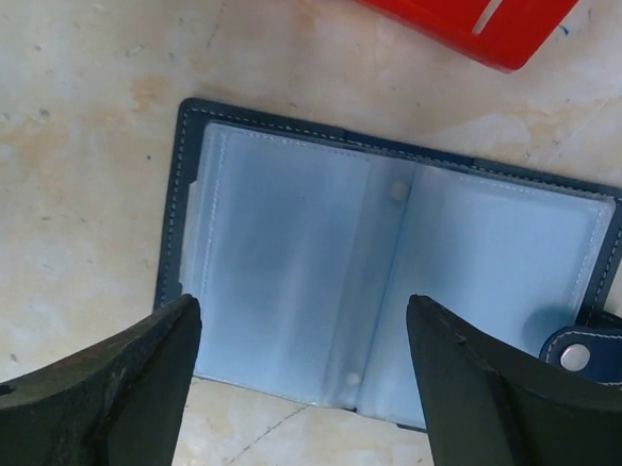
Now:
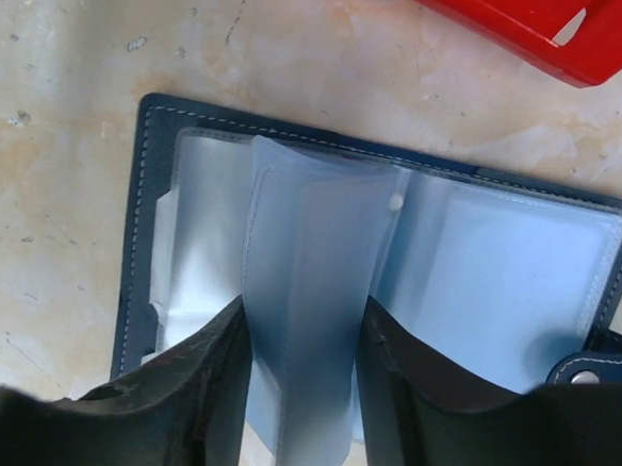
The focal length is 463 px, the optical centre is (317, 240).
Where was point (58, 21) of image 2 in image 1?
[71, 34]
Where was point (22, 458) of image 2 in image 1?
on the gripper
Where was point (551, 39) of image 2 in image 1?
[470, 31]
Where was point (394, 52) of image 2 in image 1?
[354, 50]
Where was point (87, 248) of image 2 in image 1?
[95, 226]
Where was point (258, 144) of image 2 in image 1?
[228, 131]
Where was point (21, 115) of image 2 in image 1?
[43, 112]
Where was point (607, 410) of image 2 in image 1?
on the gripper
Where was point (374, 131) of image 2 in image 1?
[338, 121]
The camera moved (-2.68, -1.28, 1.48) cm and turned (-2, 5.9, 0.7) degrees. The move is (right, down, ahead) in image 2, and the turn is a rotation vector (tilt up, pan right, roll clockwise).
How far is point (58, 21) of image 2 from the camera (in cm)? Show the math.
Match in image 1: (71, 34)
Lens distortion: small
Without the rotation = (71, 34) rotated by (2, -5.9, -0.7) degrees = (-2, 4)
Parallax in x = -2 - 58 = -60 px
Pixels from centre = -2 - 317 = -319 px
Depth = (focal length * move right - pixels from centre * move ahead) / parallax = (463 * (-2.68) - (-319) * 1.48) / (-60) = (-1240.84 - (-472.12)) / (-60) = -768.72 / (-60) = 12.8 cm
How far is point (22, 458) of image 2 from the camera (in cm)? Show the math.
Match in image 1: it moves with the camera, so can't triangulate
Estimated depth ≈ 3.5 cm
